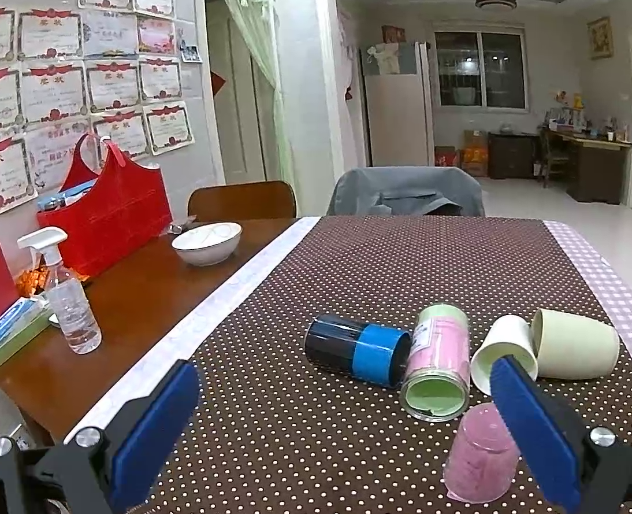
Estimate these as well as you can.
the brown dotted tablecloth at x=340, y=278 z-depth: 0.63 m
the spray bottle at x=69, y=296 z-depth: 0.47 m
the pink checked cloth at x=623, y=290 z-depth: 0.44 m
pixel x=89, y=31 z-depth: 0.84 m
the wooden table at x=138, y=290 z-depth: 0.69 m
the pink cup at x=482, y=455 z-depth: 0.21 m
